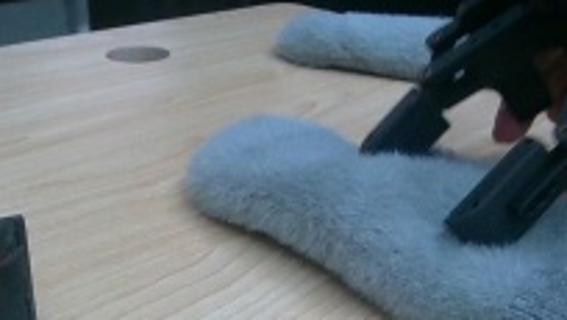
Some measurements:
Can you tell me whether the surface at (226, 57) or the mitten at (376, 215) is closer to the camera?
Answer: mitten at (376, 215)
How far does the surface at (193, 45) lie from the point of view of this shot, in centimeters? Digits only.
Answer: 51.7
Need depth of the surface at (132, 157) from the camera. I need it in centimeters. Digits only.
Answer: 31.5
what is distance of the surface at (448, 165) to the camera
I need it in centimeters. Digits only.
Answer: 25.2
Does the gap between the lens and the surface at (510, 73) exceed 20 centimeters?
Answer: yes
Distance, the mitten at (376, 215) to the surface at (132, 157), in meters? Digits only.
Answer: 0.152
